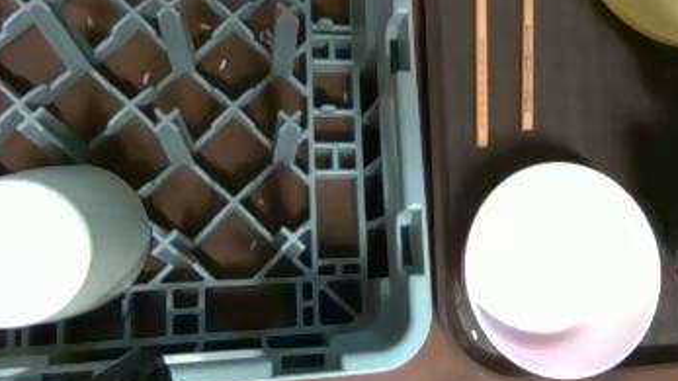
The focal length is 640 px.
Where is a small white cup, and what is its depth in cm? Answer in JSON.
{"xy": [36, 247], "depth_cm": 23.7}
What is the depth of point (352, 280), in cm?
35.6
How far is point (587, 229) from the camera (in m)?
0.389
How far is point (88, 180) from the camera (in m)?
0.283
